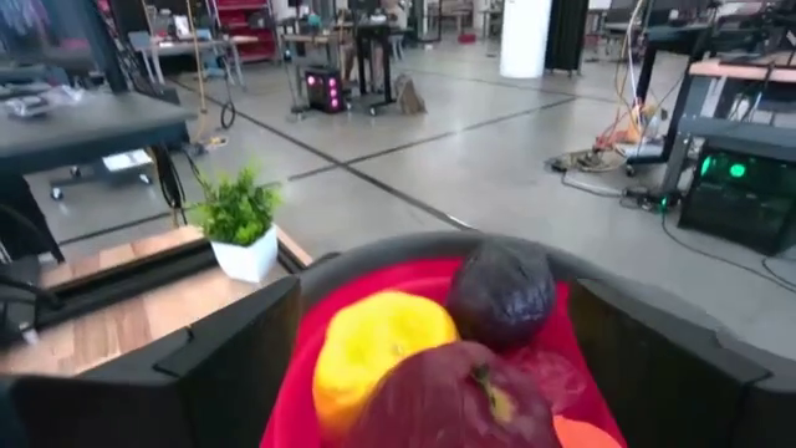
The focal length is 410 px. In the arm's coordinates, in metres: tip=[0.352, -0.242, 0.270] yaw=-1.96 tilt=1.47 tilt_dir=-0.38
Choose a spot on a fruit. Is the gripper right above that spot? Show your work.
Fruit: pixel (396, 324)
Where the gripper would land: (439, 377)
Error right in the picture ≈ -0.016 m
Error up in the picture ≈ 0.065 m
Picture right, in the arm's axes = (cos(yaw), sin(yaw)) = (cos(-1.96), sin(-1.96)) = (-0.379, -0.925)
Picture up, in the arm's axes = (-sin(yaw), cos(yaw)) = (0.925, -0.379)
Move = error right · picture right + error up · picture up = -0.016 · (-0.379, -0.925) + 0.065 · (0.925, -0.379) = (0.066, -0.010) m
Target = tip + move = (0.352, -0.242) + (0.066, -0.010) = (0.418, -0.252) m
Distance to move = √(0.066² + (-0.010)²) = 0.067 m
Lined up (within 0.02 m)? 0.067 ≥ 0.02, so no
